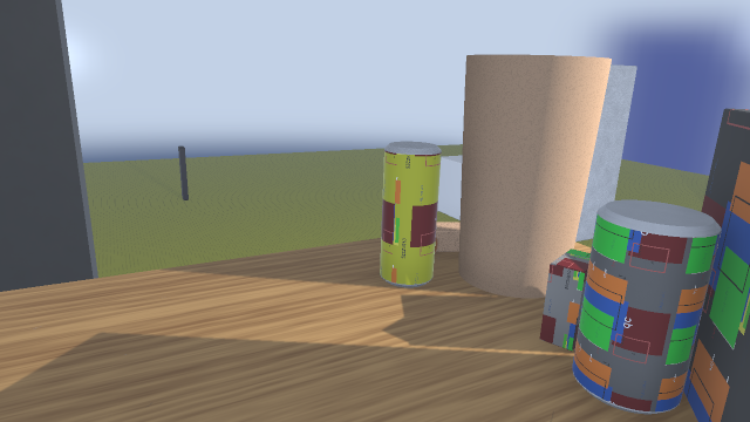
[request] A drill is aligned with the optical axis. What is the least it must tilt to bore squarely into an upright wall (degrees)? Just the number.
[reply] 16
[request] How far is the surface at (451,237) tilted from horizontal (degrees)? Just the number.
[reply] 87
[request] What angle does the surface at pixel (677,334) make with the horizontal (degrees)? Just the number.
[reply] 90
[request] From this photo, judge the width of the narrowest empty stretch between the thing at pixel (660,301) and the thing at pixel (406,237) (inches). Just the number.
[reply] 6
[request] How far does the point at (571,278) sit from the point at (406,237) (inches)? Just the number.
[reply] 6
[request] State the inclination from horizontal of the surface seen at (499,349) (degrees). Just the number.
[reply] 0
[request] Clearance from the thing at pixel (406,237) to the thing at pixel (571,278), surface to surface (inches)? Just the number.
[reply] 5
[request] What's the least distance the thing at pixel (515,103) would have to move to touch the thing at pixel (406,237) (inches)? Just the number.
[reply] 1
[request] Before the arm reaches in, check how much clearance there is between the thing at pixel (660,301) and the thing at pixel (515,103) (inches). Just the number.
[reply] 4
